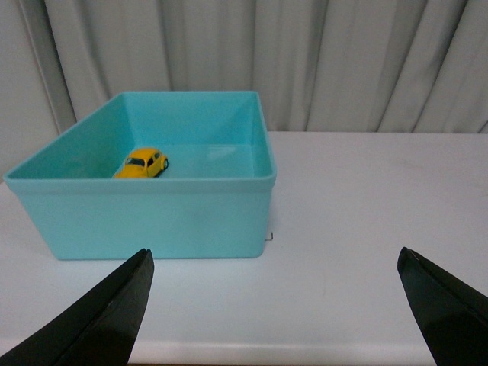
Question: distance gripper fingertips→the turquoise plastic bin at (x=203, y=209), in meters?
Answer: 0.192 m

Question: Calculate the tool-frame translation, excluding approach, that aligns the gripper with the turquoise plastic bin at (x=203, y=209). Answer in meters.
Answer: 0.046 m to the left, then 0.093 m down

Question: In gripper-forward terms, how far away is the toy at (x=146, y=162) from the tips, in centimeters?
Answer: 34.6 cm

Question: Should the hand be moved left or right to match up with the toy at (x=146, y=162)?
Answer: Left

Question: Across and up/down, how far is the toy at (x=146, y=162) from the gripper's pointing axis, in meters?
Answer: 0.157 m to the left, then 0.130 m down

